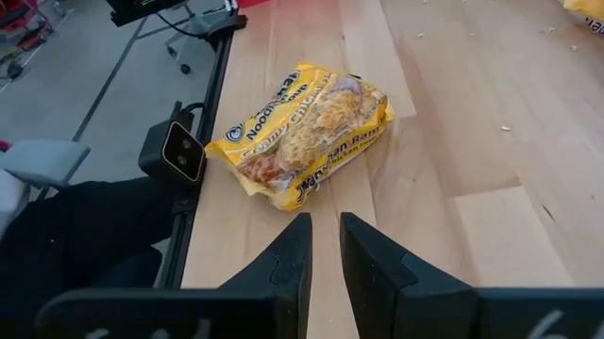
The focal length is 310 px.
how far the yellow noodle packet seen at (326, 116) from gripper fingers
approx. 5.0 inches
